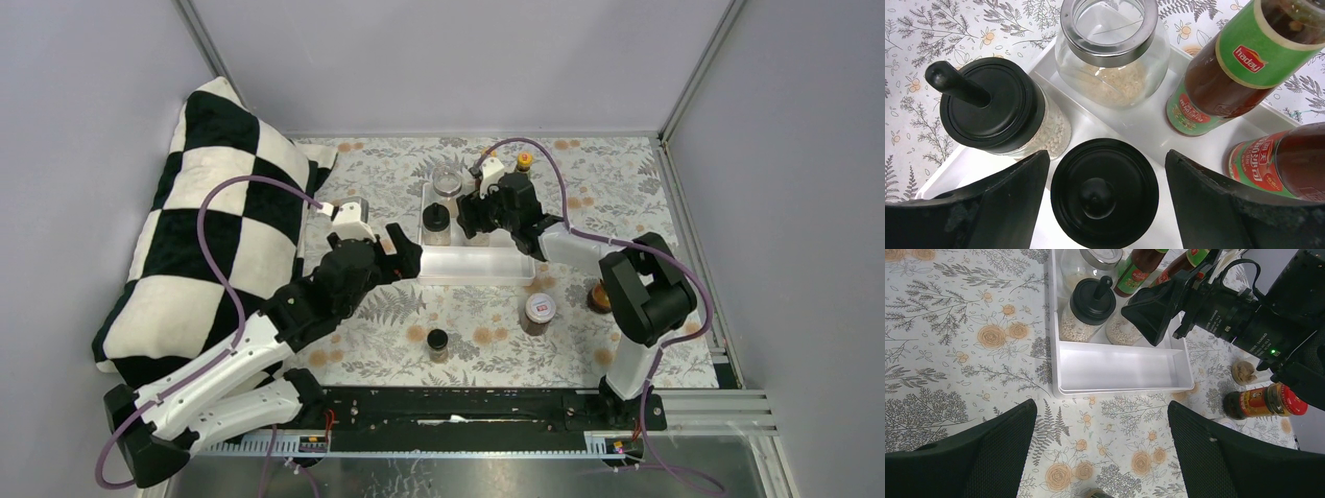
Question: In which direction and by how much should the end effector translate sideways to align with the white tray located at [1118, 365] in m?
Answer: Right: 0.026 metres

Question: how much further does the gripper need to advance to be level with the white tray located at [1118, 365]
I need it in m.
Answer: 0.205 metres

